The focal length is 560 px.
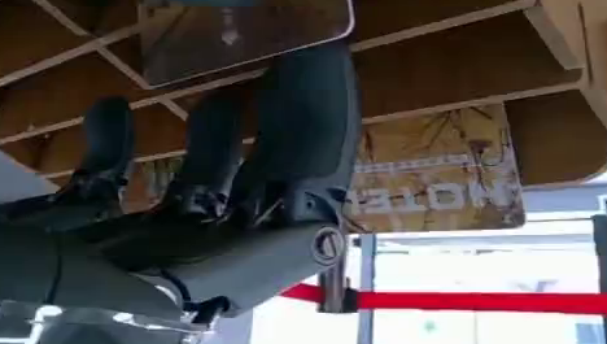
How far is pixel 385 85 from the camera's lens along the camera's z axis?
0.532 ft

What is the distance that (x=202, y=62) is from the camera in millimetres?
131

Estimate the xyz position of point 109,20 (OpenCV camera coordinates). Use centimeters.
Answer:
(-5.6, -4.4, 15.4)

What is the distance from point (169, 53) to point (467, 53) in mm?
79

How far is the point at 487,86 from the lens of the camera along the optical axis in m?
0.15

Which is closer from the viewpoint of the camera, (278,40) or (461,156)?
(278,40)

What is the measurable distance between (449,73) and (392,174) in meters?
0.04

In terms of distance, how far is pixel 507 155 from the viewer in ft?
0.54

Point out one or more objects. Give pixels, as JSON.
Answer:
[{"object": "card", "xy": [250, 1]}]

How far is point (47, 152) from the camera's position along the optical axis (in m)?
0.22

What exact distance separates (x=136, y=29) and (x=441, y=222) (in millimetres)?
104

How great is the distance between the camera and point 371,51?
0.17m

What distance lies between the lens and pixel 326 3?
0.386 ft

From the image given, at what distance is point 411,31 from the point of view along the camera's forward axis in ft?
0.45

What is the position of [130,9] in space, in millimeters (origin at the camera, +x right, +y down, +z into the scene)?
(-49, -46, 152)
